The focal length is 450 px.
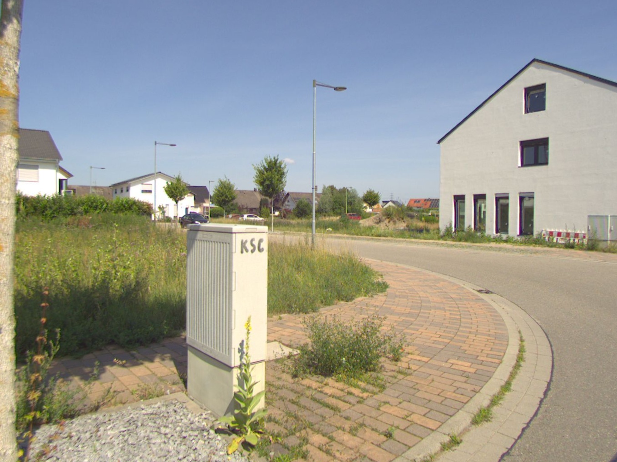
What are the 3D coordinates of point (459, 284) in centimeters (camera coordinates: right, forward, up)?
(355, 1097, -120)

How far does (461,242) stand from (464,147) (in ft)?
28.5

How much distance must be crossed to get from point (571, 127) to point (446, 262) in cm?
1345

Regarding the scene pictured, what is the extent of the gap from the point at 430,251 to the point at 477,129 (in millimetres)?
12481

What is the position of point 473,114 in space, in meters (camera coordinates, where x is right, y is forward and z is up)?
(9.95, 27.86, 6.78)

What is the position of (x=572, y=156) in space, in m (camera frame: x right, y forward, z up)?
(13.20, 23.54, 3.61)

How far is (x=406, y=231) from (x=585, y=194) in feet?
33.1

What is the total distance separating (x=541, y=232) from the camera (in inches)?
816

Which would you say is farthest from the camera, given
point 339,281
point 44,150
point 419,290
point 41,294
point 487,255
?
point 44,150

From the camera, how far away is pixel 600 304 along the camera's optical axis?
28.3 feet

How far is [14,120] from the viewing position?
6.93 ft

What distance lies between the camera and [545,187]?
80.8 ft

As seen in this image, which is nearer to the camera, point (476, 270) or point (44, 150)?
point (476, 270)

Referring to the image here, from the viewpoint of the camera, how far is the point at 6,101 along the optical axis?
2094mm

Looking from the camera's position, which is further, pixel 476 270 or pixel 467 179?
pixel 467 179

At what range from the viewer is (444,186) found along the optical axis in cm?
2980

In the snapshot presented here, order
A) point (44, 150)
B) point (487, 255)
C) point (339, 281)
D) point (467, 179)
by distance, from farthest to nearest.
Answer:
point (44, 150), point (467, 179), point (487, 255), point (339, 281)

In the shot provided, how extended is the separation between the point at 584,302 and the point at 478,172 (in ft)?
66.2

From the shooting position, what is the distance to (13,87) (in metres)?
2.12

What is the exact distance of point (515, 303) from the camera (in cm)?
870

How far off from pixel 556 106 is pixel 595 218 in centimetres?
763

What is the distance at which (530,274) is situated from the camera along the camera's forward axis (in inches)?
494
